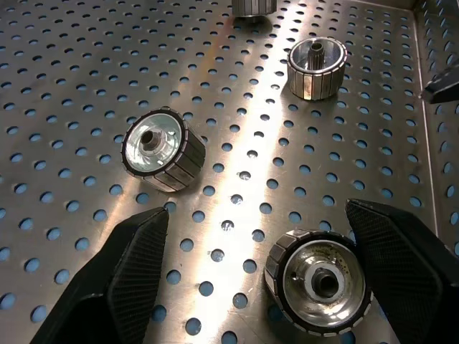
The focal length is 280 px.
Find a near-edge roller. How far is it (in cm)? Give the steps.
Location: (319, 282)
Endpoints: (273, 298), (360, 266)
Size in pixels = √((360 - 273)² + (298 - 266)²) = 93 px
Actual size ≈ 3.2 cm
Depth = focal length × actual size / size in pixels = 280 × 3.2 / 93 = 9.6 cm
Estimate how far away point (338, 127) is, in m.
0.171
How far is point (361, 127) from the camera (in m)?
0.174
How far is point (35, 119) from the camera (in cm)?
16.1
